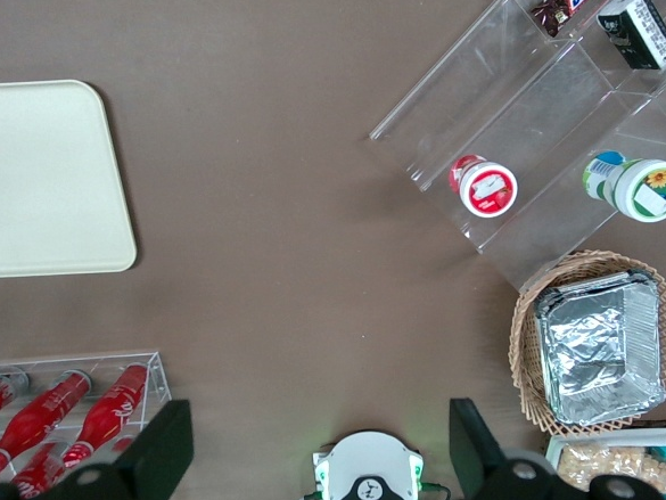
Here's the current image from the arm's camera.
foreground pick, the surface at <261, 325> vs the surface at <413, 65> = surface at <413, 65>
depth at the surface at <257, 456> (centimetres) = 77.5
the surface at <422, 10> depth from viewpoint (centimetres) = 53.5
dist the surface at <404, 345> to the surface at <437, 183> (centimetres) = 25.5
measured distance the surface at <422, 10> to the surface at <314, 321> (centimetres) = 44.0
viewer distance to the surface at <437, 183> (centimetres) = 60.5
